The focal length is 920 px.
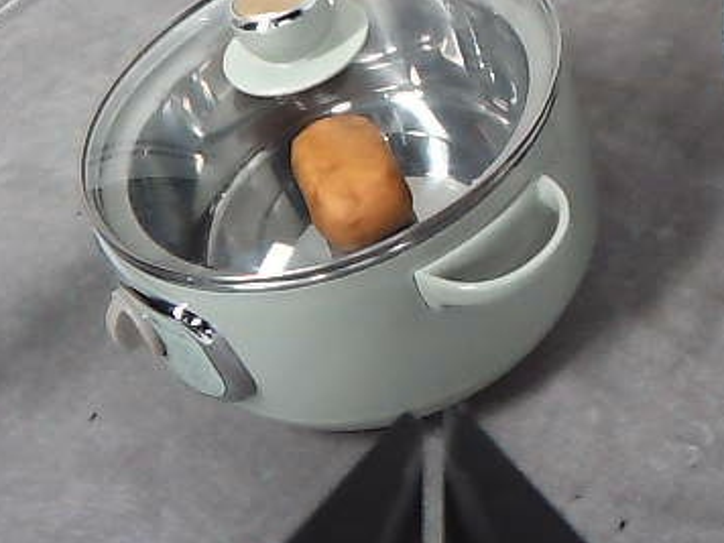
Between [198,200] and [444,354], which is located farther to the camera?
[198,200]

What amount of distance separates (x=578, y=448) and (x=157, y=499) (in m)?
0.216

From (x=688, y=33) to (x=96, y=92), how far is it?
45.7cm

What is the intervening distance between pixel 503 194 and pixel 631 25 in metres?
0.298

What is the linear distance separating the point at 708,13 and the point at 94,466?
0.473 meters

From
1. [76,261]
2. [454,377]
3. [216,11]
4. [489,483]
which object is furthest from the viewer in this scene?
[76,261]

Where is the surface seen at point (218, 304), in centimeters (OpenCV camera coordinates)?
(-5.9, 1.3, 39.0)

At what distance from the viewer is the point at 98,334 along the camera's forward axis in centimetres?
57.8

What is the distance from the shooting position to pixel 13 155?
0.727 meters

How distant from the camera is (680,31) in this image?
591 mm

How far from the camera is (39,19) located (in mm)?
854

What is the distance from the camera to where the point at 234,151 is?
528 millimetres

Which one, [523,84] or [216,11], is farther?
[216,11]

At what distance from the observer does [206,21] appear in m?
0.506

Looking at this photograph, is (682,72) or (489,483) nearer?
(489,483)

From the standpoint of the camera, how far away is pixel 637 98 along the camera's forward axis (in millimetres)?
564

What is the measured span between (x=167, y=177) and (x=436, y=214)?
7.43 inches

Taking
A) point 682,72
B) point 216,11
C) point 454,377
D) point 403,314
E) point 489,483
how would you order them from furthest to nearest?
point 682,72 → point 216,11 → point 454,377 → point 403,314 → point 489,483

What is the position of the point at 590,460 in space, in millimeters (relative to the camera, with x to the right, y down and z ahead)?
(107, 88, 428)

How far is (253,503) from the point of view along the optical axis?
1.543 ft

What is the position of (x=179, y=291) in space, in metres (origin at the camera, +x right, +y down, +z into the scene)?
(-0.077, 0.008, 0.399)

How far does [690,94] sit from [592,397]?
221 millimetres

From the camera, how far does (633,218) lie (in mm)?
507
